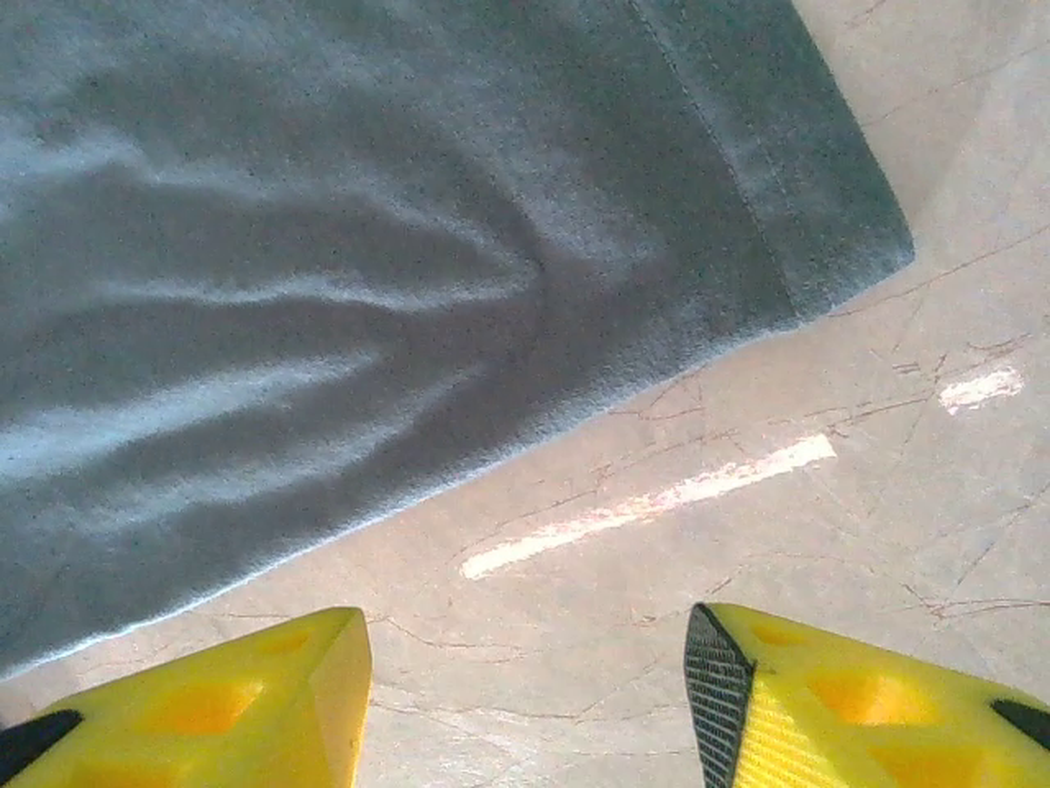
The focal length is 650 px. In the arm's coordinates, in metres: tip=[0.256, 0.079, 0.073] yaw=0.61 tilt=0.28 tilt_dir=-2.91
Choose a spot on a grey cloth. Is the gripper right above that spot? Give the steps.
Grey cloth: pixel (337, 250)
Going straight down, the gripper lands at: (597, 452)
Offset right in the picture ≈ -0.062 m
Offset up in the picture ≈ 0.046 m
Picture right, in the arm's axes = (cos(yaw), sin(yaw)) = (cos(0.61), sin(0.61)) = (0.820, 0.573)
Picture up, in the arm's axes = (-sin(yaw), cos(yaw)) = (-0.573, 0.820)
Move = offset right × picture right + offset up × picture up = -0.062 × (0.820, 0.573) + 0.046 × (-0.573, 0.820) = (-0.077, 0.002) m
Goal = tip + move = (0.256, 0.079) + (-0.077, 0.002) = (0.179, 0.081) m
Length of the move = √((-0.077)² + 0.002²) = 0.077 m
Lined up (within 0.02 m)? 0.077 ≥ 0.02, so no
